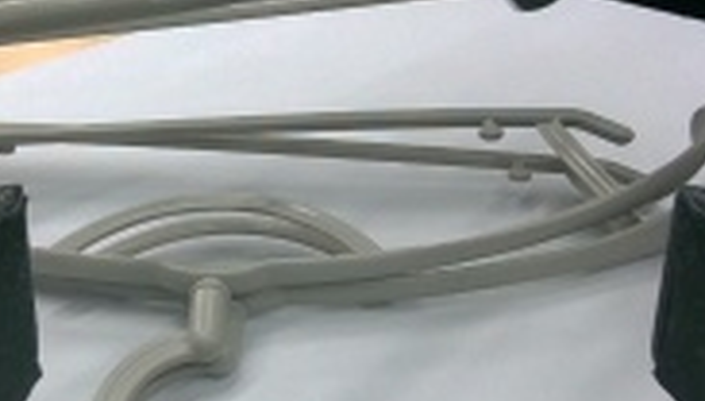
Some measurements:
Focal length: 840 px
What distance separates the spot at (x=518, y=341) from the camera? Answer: Approx. 30.2 cm.
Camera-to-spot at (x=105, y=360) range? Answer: Approx. 28.0 cm.
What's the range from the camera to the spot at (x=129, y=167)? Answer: Approx. 39.1 cm.
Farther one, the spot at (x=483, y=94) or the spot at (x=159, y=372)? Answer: The spot at (x=483, y=94).
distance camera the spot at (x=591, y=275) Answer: Approx. 33.6 cm.
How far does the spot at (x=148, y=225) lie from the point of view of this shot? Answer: Approx. 33.9 cm.
